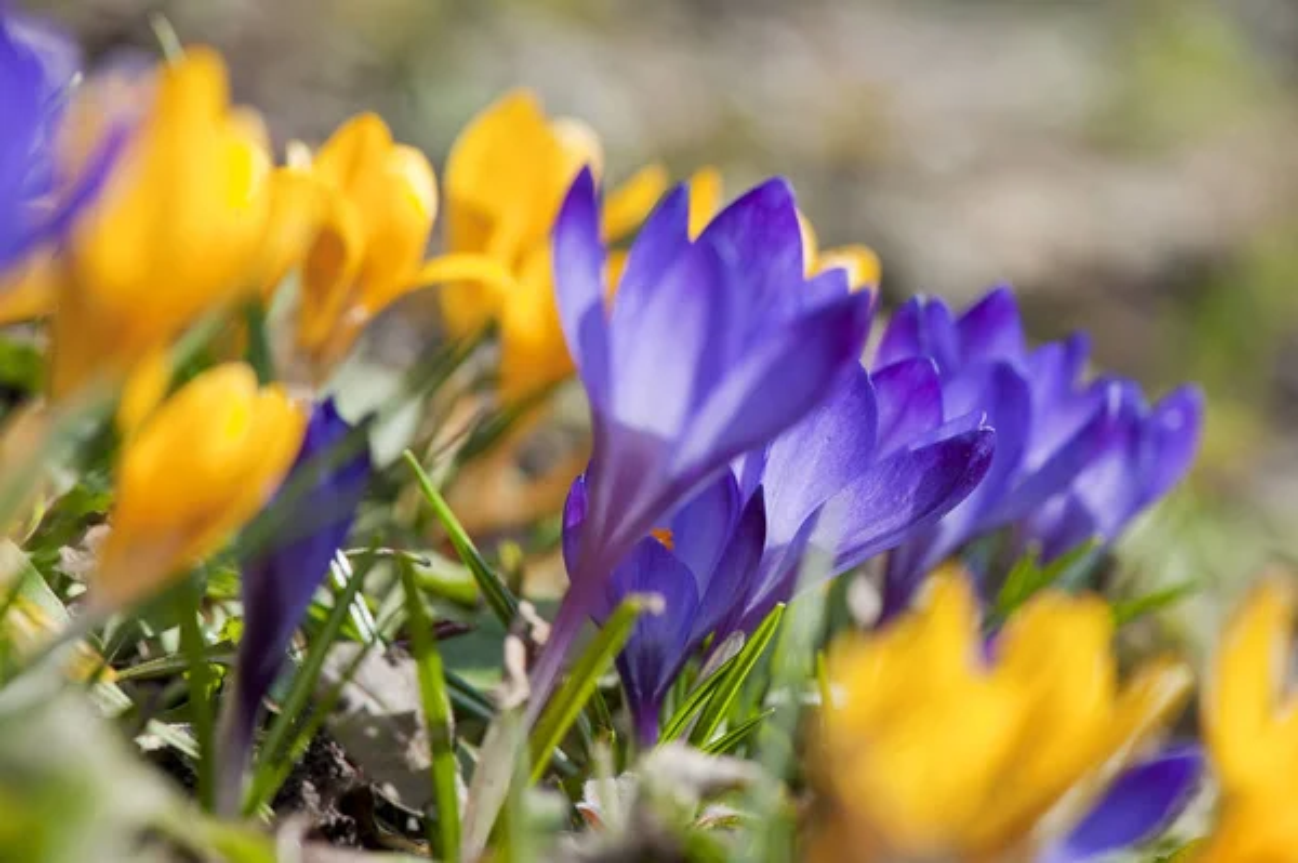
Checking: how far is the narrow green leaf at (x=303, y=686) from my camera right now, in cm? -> 35.1
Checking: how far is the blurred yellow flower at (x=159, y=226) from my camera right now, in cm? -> 28.5
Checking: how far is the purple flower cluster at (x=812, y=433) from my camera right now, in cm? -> 36.5
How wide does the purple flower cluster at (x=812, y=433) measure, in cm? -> 8.7
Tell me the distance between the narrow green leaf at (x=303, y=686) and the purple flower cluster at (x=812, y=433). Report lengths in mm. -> 81
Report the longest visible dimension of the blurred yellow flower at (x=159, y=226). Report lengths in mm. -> 42
